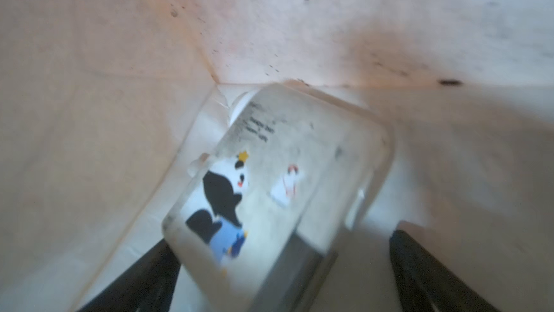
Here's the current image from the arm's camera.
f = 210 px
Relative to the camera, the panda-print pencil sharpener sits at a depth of 7.8 cm.
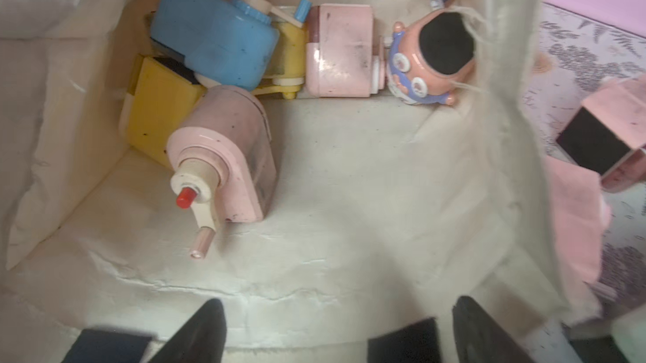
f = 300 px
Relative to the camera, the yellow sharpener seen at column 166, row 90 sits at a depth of 25.6 cm.
